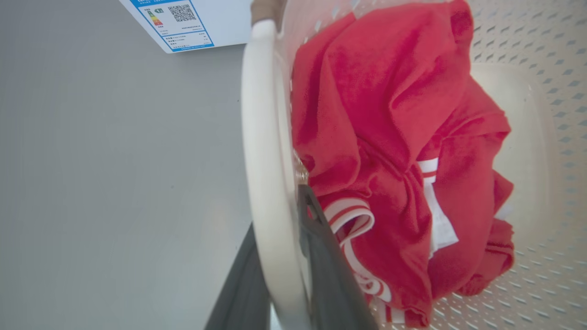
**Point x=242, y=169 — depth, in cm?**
~22.5 centimetres

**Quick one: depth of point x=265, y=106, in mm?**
~63 millimetres

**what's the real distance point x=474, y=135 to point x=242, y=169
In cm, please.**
~18.7 centimetres

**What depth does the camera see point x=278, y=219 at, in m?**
~0.061 metres

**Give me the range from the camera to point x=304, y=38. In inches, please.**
~5.0 inches

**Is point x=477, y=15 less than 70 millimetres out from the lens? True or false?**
false

